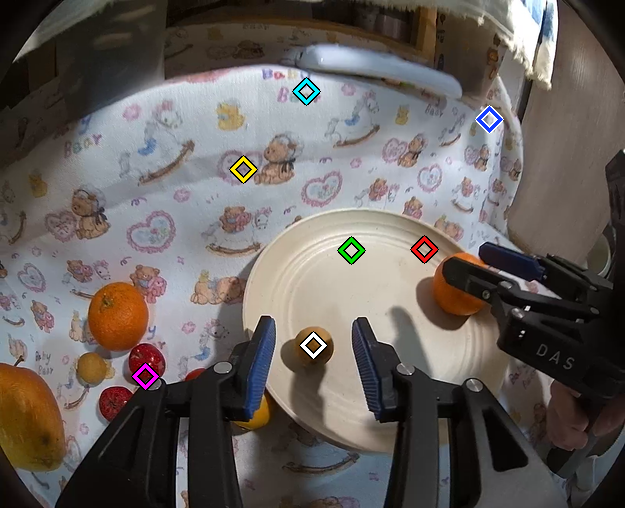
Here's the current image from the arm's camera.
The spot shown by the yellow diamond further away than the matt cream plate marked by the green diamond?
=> no
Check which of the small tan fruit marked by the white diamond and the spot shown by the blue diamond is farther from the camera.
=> the spot shown by the blue diamond
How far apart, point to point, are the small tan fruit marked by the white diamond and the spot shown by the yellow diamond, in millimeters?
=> about 116 mm
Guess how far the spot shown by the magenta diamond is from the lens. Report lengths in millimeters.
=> about 111 mm
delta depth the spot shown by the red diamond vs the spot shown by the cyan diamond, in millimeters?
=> about 88 mm
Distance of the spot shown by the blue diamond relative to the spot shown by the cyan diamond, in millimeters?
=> about 258 mm
